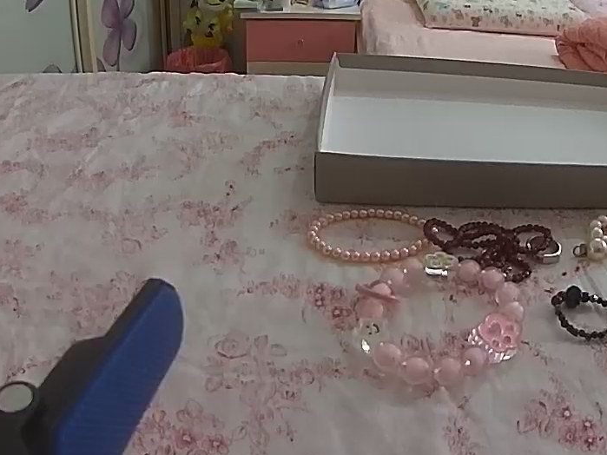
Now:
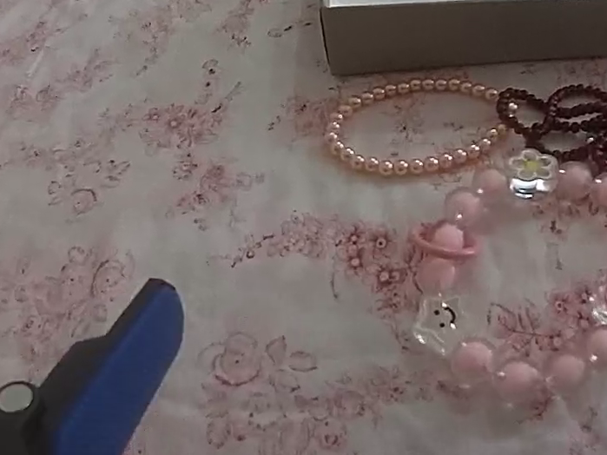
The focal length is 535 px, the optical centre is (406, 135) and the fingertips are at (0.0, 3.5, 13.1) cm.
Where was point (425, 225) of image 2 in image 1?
[367, 284]
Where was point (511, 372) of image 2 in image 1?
[411, 363]
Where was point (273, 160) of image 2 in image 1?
[272, 243]
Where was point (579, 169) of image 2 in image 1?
[472, 265]
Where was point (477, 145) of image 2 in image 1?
[407, 248]
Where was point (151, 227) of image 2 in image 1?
[181, 269]
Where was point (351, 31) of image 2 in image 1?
[332, 171]
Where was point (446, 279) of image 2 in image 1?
[376, 312]
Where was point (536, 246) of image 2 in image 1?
[438, 307]
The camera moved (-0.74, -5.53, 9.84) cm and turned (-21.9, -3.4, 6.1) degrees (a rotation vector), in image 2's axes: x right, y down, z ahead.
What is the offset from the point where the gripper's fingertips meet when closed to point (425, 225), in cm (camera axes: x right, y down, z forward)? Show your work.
Match in image 1: (367, 284)
Lens distortion: small
With the camera's turn undone = (367, 284) rotated by (21.9, 3.4, -6.1) degrees = (405, 77)
Disparity in y = 77 - 225 = -148 px
Pixels from centre = 77 - 135 = -58 px
Depth = (focal length · move down - pixels from centre · move ahead) / disparity = (535 · (-5.53) - (-58) · 9.84) / (-148) = (-2958.55 - (-570.72)) / (-148) = -2387.83 / (-148) = 16.1 cm
Right of the camera = (x - centre x) · depth / focal length = (425 - 406) · 16.1 / 535 = 0.6 cm
Down from the camera = (y - centre y) · depth / focal length = (225 - 135) · 16.1 / 535 = 2.7 cm
Offset = (right, down, depth) - fingertips = (0.6, 2.7, 16.1) - (0.0, 3.5, 13.1) = (0.6, -0.8, 3.0) cm
Between the fingers? no
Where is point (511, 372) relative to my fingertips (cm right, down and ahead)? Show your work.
Match in image 1: (411, 363)
Lens distortion: large, but it mostly cancels out here
With the camera's turn undone = (411, 363) rotated by (21.9, 3.4, -6.1) degrees = (453, 143)
Disparity in y = 143 - 372 = -229 px
Pixels from centre = 143 - 135 = 8 px
Depth = (focal length · move down - pixels from centre · move ahead) / disparity = (535 · (-5.53) - 8 · 9.84) / (-229) = (-2958.55 - 78.72) / (-229) = -3037.27 / (-229) = 13.3 cm
Right of the camera ≈ 2.8 cm
Down from the camera ≈ 6.4 cm
Offset = (right, down, depth) - fingertips = (2.8, 6.4, 13.3) - (0.0, 3.5, 13.1) = (2.8, 2.9, 0.2) cm
Between the fingers? no
